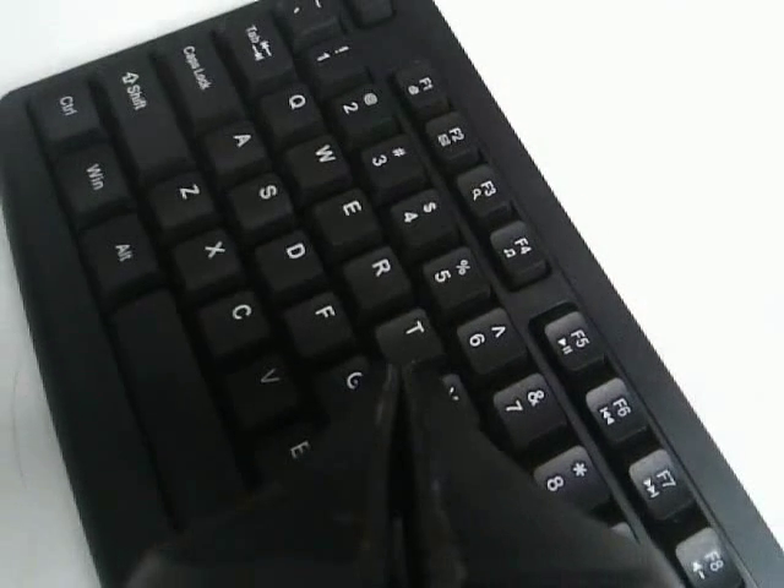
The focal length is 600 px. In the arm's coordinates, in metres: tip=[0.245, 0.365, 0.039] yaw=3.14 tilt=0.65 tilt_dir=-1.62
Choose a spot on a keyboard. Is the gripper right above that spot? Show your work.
Keyboard: pixel (276, 196)
Going straight down, the gripper lands at: (391, 440)
Gap right in the picture ≈ -0.032 m
Gap up in the picture ≈ 0.064 m
Picture right, in the arm's axes = (cos(yaw), sin(yaw)) = (cos(3.14), sin(3.14)) = (-1.000, 0.002)
Picture up, in the arm's axes = (-sin(yaw), cos(yaw)) = (-0.002, -1.000)
Move = gap right · picture right + gap up · picture up = -0.032 · (-1.000, 0.002) + 0.064 · (-0.002, -1.000) = (0.032, -0.064) m
Goal = tip + move = (0.245, 0.365) + (0.032, -0.064) = (0.277, 0.301) m
Distance to move = √(0.032² + (-0.064)²) = 0.072 m
Lined up (within 0.02 m)? 0.072 ≥ 0.02, so no
